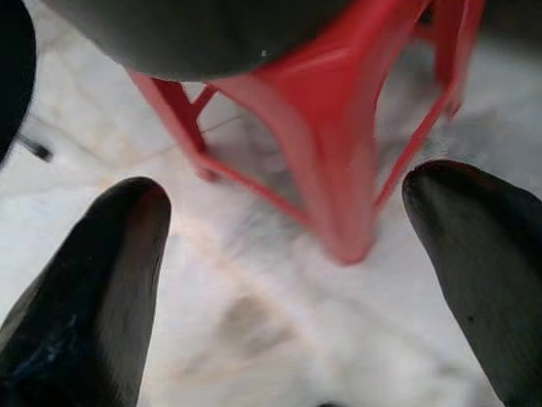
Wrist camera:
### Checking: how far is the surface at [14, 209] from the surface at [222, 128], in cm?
50.0 cm

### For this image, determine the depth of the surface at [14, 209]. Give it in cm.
88.0 cm

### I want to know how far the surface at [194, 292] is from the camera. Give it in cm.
70.9 cm

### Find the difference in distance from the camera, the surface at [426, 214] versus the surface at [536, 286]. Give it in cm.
3.2 cm

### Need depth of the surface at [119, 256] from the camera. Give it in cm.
6.6 cm

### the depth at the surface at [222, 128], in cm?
80.9 cm

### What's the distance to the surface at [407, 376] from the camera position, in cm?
59.2 cm

